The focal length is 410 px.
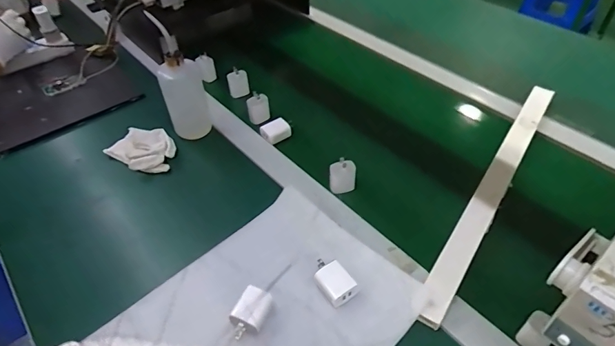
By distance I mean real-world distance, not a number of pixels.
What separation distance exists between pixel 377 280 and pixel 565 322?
0.684 feet

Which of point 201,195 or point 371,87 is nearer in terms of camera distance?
point 201,195

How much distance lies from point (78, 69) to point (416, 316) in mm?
904

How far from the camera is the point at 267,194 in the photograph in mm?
640

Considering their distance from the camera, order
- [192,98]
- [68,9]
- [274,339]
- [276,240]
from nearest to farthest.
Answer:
[274,339], [276,240], [192,98], [68,9]

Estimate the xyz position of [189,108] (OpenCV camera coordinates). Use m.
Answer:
(-0.220, -0.120, 0.762)

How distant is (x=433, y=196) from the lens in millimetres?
786

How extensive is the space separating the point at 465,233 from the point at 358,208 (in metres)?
0.258

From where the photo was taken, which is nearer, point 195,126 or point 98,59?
point 195,126

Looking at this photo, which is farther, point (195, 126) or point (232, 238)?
point (195, 126)

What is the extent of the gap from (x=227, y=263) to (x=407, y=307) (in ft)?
0.805

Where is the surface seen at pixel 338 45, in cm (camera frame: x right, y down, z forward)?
(7.8, -32.5, 103.7)

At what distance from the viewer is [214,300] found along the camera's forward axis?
52.3cm

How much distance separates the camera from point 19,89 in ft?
2.882

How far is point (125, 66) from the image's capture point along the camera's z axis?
3.042 feet

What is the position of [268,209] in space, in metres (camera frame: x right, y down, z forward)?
(-0.060, 0.055, 0.625)

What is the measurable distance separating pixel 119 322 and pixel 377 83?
0.821 metres

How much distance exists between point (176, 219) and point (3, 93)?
21.94 inches

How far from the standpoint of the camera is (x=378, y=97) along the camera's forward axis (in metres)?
1.082

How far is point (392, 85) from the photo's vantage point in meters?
1.077

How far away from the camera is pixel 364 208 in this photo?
31.65 inches

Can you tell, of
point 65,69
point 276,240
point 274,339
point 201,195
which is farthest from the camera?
point 65,69

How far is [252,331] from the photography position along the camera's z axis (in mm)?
511
